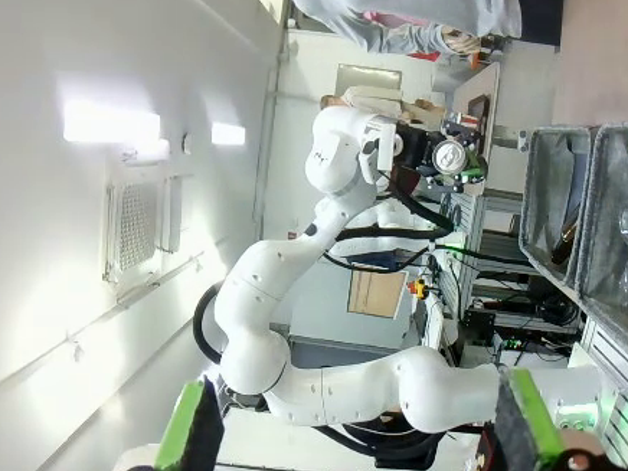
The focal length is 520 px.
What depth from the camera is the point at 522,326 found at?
2.274 m

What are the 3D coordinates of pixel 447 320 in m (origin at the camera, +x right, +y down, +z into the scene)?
(0.670, 0.429, 2.545)

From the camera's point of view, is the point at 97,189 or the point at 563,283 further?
the point at 97,189

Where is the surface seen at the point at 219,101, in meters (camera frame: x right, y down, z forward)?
(-0.785, -1.104, 4.166)

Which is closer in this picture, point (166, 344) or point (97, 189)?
point (97, 189)

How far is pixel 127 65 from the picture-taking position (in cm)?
267.1

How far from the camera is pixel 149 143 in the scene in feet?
9.997

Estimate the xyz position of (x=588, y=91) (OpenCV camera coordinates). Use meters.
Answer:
(0.476, -0.256, 0.800)

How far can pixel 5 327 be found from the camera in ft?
6.046

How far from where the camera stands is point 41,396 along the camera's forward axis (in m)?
2.069

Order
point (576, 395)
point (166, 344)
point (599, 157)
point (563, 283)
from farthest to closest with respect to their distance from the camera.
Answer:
point (166, 344) > point (576, 395) > point (563, 283) > point (599, 157)

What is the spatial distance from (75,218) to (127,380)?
112.7cm

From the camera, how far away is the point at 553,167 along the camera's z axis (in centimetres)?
86.7

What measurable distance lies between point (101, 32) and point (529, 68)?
2111 mm

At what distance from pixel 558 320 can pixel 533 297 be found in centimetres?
17.7

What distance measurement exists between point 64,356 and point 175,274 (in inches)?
54.43

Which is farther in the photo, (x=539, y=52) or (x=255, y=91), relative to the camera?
(x=255, y=91)

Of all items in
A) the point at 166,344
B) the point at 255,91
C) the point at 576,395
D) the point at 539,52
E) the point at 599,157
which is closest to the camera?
the point at 599,157

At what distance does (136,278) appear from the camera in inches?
120.30

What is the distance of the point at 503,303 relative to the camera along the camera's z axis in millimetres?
2426

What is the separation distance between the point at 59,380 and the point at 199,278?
1.910m

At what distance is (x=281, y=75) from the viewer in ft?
17.990

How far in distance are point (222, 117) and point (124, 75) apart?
1660 mm
